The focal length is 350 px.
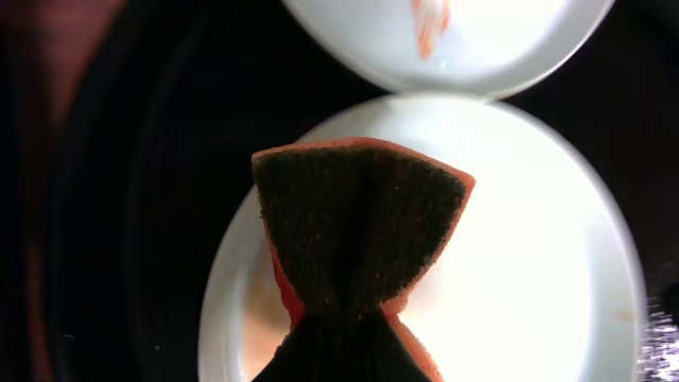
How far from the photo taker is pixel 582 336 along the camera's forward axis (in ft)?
0.555

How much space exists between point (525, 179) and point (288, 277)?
13.6 cm

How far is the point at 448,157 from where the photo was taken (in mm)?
161

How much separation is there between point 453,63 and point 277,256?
12.1 cm

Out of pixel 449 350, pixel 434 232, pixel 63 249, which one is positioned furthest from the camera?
pixel 449 350

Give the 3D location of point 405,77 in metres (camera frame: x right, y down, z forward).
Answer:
(0.027, -0.049, 0.148)

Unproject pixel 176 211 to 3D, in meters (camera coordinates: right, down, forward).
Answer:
(-0.064, 0.007, 0.132)

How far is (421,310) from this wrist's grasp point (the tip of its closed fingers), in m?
0.070

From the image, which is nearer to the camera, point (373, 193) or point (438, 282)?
point (373, 193)

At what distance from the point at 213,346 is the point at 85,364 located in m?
0.042

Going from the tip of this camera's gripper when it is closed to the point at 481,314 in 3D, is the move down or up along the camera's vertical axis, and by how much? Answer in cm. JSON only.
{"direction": "down", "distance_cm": 2.3}

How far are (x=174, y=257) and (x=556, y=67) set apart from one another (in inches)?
7.44

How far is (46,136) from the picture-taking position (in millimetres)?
120

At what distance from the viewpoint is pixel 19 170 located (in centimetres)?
11.7

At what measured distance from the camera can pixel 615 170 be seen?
7.17 inches

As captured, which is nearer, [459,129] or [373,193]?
[373,193]

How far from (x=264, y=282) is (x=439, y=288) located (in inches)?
3.04

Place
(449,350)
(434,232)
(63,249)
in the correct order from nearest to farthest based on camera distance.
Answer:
(434,232), (63,249), (449,350)

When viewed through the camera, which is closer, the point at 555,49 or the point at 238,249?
the point at 238,249

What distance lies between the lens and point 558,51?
164 millimetres

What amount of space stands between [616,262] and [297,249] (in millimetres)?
175

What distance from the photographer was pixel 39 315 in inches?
4.57

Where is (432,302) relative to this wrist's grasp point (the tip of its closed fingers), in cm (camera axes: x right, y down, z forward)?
(4.1, 1.6, 5.8)

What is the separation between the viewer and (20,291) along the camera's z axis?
11.6cm

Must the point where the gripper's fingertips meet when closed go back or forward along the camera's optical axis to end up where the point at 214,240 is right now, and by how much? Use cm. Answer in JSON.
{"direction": "forward", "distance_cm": 3.9}

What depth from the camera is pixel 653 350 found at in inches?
6.91

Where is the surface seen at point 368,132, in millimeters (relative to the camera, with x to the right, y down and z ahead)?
(11, -26, 148)
